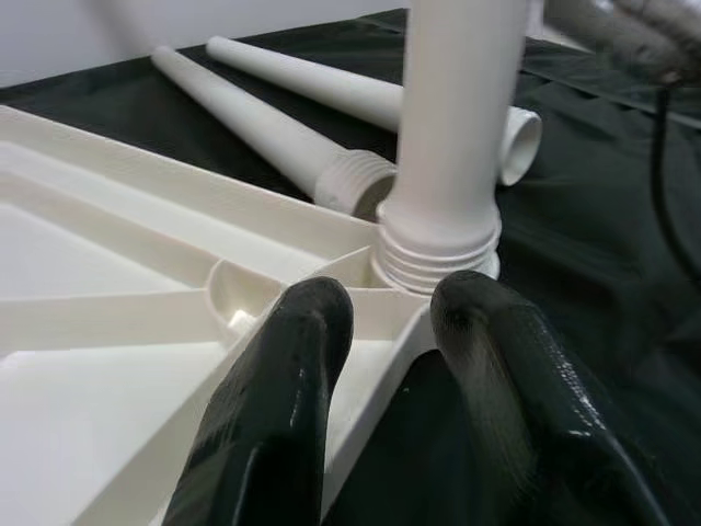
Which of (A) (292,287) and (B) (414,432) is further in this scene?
(B) (414,432)

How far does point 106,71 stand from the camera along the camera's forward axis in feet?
1.59

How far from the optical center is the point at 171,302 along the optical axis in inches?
6.97

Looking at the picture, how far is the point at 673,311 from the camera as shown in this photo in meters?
0.20

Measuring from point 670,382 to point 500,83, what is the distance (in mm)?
135

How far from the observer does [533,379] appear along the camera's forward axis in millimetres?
61

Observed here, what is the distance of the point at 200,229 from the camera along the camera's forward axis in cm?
24.3

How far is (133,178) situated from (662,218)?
0.32m

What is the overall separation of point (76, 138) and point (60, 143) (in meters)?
0.02

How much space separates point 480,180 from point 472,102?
0.03 meters

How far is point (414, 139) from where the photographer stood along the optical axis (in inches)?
6.30

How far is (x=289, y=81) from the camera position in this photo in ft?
1.43

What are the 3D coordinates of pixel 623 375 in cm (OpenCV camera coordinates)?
(10.6, 4.7, 17.7)

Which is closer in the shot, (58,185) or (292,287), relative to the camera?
(292,287)

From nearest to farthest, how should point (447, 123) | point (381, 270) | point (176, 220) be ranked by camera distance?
point (447, 123)
point (381, 270)
point (176, 220)

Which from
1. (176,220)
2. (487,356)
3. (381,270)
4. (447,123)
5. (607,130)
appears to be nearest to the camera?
(487,356)

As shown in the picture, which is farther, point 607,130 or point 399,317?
point 607,130

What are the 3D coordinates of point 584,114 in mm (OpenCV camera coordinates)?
(209, -134, 410)

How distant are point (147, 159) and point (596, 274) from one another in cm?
25.2

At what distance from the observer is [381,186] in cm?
23.8

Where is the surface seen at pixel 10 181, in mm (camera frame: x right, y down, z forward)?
(-209, -47, 263)

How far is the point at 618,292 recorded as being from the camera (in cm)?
21.4

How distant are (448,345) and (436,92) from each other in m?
0.09
